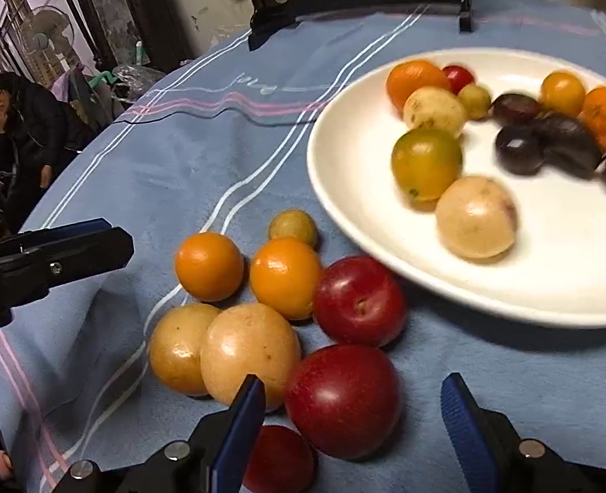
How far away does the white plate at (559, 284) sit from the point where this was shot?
Around 13 cm.

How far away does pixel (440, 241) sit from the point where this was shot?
Around 16 cm.

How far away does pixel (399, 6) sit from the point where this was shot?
Around 47 cm.

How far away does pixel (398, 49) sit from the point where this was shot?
Around 35 cm.

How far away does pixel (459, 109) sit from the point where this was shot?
Around 19 cm.

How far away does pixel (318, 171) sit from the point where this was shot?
Around 18 cm.

